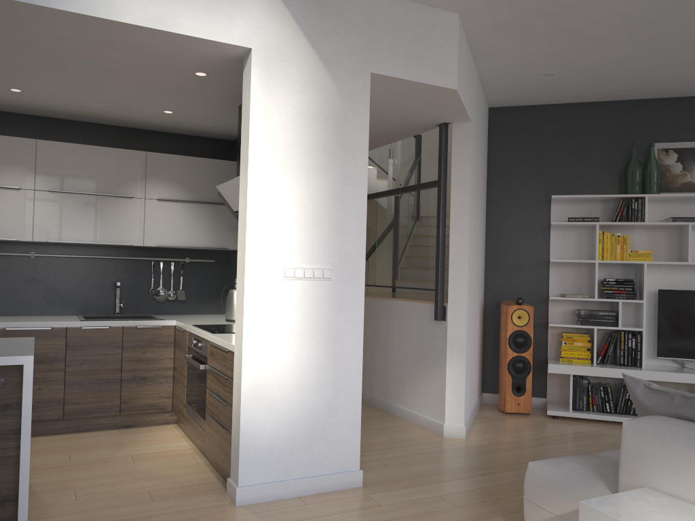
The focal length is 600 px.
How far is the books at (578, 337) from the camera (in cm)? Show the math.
Opposite edges: (562, 336), (589, 337)
Physical span ~ 26.0 cm
Apparent span = sqrt((589 - 562)**2 + (337 - 336)**2) = 27 px
Distance from the camera = focal length * physical span / apparent span = 600 * 26.0 / 27 = 577.8 cm
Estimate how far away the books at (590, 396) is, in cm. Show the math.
Opposite edges: (588, 378), (591, 411)
Physical span ~ 30.5 cm
Apparent span = sqrt((591 - 588)**2 + (411 - 378)**2) = 33 px
Distance from the camera = focal length * physical span / apparent span = 600 * 30.5 / 33 = 554.5 cm
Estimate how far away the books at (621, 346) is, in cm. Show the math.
Opposite edges: (621, 331), (621, 366)
Physical span ~ 32.3 cm
Apparent span = 366 - 331 = 35 px
Distance from the camera = focal length * physical span / apparent span = 600 * 32.3 / 35 = 553.7 cm
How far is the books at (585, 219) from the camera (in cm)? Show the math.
Opposite edges: (567, 219), (599, 219)
Physical span ~ 29.5 cm
Apparent span = 599 - 567 = 32 px
Distance from the camera = focal length * physical span / apparent span = 600 * 29.5 / 32 = 553.1 cm
